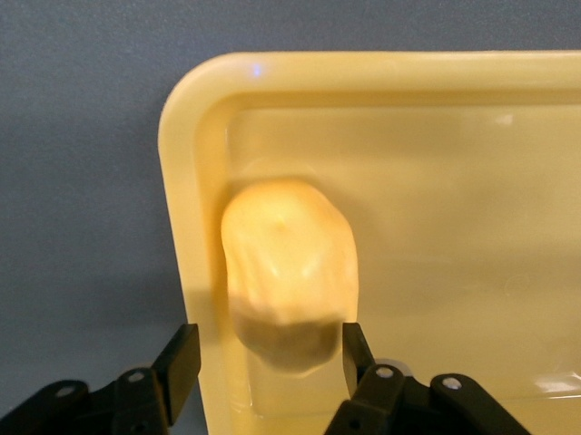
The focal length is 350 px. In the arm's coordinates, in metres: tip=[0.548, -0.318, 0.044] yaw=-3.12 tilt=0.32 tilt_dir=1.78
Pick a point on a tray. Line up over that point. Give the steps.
Tray: pixel (445, 153)
Going straight down, the gripper lands at: (271, 344)
Error right in the image ≈ 0.093 m
Error up in the image ≈ 0.082 m
Image right, in the arm's axes = (cos(yaw), sin(yaw)) = (cos(-3.12), sin(-3.12)) = (-1.000, -0.022)
Image up, in the arm's axes = (-sin(yaw), cos(yaw)) = (0.022, -1.000)
Move = error right · image right + error up · image up = 0.093 · (-1.000, -0.022) + 0.082 · (0.022, -1.000) = (-0.091, -0.084) m
Target = tip + move = (0.548, -0.318) + (-0.091, -0.084) = (0.457, -0.402) m
Distance to move = √((-0.091)² + (-0.084)²) = 0.124 m
Lined up already (within 0.02 m)? 0.124 ≥ 0.02, so no
